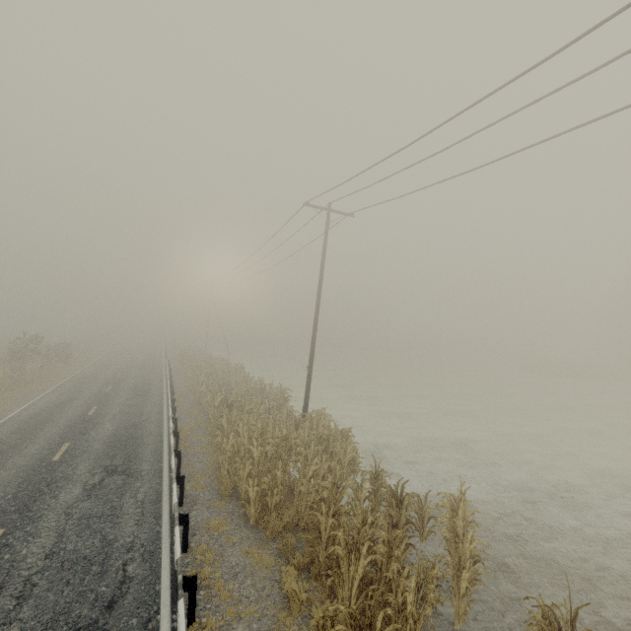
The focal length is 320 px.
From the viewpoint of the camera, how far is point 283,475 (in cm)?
946

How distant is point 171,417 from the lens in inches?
575

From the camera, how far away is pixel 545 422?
2283cm

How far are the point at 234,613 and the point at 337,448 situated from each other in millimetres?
6542

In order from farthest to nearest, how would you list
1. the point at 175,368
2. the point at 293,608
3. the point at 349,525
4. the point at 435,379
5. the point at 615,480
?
the point at 435,379, the point at 175,368, the point at 615,480, the point at 349,525, the point at 293,608

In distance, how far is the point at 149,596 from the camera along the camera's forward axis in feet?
20.2

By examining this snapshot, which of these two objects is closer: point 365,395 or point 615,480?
point 615,480

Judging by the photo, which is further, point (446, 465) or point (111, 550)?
point (446, 465)

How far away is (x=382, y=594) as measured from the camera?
6250mm

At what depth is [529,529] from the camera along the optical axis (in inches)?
377

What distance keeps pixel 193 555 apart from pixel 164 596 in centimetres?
125

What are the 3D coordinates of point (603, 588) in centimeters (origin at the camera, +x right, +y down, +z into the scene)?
(685, 647, 749)

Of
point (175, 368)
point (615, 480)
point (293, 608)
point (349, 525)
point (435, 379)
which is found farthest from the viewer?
point (435, 379)

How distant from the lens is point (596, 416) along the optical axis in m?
25.3

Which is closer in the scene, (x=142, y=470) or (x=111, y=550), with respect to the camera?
(x=111, y=550)

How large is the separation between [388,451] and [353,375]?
25.7 meters

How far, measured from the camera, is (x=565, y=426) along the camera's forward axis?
22031 mm
